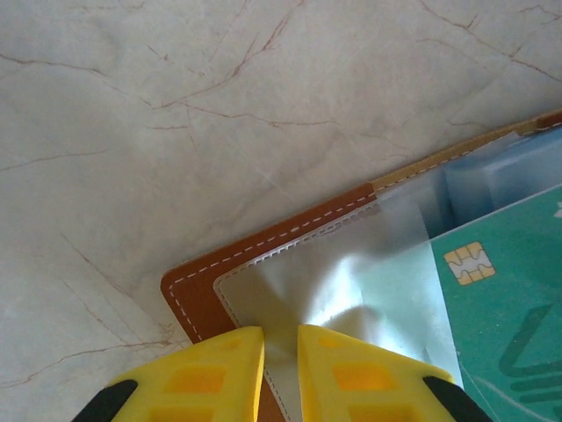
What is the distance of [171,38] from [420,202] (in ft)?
0.227

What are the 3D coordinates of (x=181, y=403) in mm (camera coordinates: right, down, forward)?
(-16, 32, 57)

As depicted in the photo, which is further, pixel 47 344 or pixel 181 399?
pixel 47 344

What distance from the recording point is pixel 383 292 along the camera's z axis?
9.0cm

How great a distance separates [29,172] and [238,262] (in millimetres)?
51

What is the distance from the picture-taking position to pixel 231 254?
0.085 meters

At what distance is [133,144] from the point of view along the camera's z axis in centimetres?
7.7

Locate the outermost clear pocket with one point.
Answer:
(351,281)

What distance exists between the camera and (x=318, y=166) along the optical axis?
85mm

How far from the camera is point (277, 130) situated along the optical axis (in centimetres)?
8.1

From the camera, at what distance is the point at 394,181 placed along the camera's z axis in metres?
0.087

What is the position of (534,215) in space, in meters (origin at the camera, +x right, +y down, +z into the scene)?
(0.057, 0.001, 0.075)

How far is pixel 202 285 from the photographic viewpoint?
3.35 inches

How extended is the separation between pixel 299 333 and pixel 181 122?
57 millimetres

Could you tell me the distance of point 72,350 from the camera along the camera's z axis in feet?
0.288

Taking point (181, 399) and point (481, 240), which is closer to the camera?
point (181, 399)

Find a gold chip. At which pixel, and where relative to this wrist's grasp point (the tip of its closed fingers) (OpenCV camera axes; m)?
(468, 262), offset (0.046, -0.023, -0.010)

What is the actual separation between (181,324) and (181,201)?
0.031 meters

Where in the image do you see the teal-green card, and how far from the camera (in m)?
[509, 308], 0.085 m
